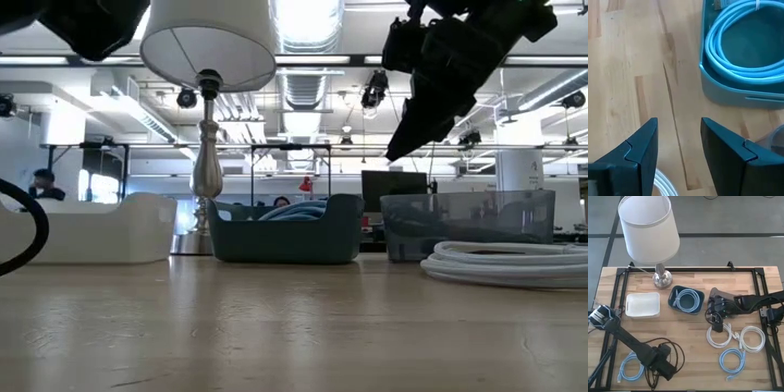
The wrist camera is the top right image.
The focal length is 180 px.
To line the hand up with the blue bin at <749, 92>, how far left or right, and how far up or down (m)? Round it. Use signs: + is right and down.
[+0.06, +0.00]
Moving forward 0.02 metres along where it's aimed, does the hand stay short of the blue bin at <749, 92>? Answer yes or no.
yes
